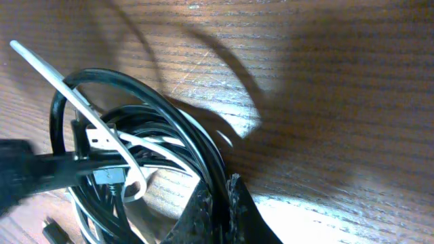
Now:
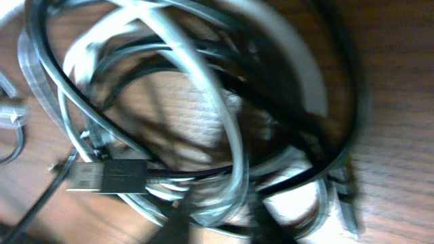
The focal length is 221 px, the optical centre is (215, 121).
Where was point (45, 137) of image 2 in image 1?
hidden
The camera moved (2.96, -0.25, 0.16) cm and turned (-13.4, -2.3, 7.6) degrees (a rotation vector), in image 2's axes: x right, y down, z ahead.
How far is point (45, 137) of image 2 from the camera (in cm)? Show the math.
Same point in image 1: hidden, so can't triangulate
Depth by eye: about 15.7 cm
